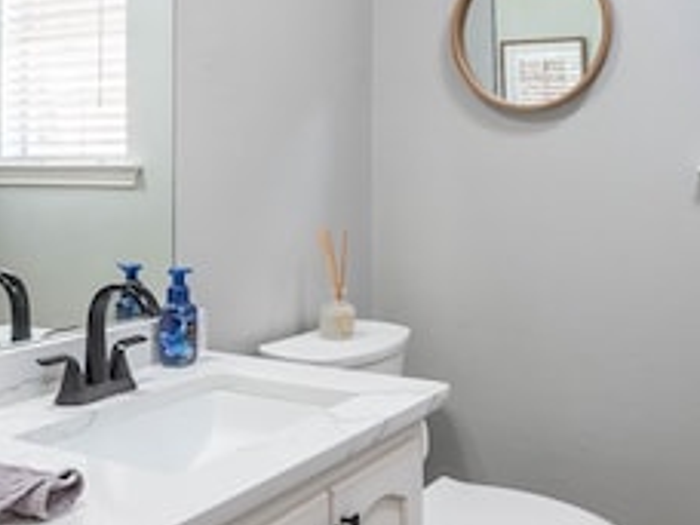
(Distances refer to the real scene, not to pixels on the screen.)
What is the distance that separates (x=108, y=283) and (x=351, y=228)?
0.89m

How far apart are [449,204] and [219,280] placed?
740 mm

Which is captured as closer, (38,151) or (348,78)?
(38,151)

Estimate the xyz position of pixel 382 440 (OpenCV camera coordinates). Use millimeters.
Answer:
(52, 287, 1632)

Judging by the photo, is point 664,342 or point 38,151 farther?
point 664,342

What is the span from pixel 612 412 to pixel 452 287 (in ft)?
1.68

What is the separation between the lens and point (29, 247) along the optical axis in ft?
5.77

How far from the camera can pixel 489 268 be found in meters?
2.57

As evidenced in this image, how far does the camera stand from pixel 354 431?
1.53 m

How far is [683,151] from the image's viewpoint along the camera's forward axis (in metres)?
2.28

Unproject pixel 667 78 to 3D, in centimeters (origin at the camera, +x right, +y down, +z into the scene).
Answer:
(75, -44, 228)

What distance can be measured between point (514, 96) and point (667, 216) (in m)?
0.48

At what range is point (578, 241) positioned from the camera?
2442 mm

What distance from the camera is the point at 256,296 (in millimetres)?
2287

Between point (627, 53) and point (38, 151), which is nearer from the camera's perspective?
point (38, 151)

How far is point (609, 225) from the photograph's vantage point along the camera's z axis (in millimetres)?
2397

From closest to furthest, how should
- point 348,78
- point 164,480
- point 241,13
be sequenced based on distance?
point 164,480 → point 241,13 → point 348,78

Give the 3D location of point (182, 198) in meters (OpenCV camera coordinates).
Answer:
(-0.35, -0.14, 2.04)

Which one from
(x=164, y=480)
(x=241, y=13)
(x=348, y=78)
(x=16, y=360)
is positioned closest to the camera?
(x=164, y=480)

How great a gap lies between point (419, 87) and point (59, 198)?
114 centimetres

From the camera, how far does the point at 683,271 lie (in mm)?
2325

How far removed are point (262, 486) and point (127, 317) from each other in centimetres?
75

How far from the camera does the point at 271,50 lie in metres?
2.27
